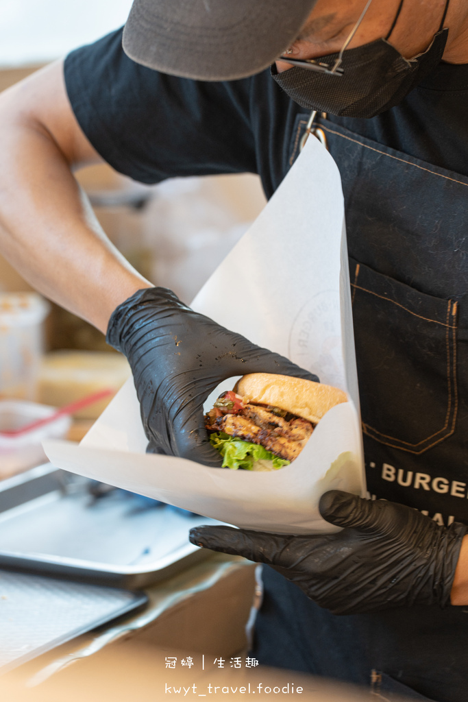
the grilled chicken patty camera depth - 692 mm
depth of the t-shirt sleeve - 862 mm
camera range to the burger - 692 mm
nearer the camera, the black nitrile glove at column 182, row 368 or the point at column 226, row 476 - The point at column 226, row 476
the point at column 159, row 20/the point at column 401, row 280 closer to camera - The point at column 159, row 20
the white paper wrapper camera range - 773 mm
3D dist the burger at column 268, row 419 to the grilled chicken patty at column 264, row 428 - 9 mm
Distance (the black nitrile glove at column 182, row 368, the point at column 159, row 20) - 275 mm
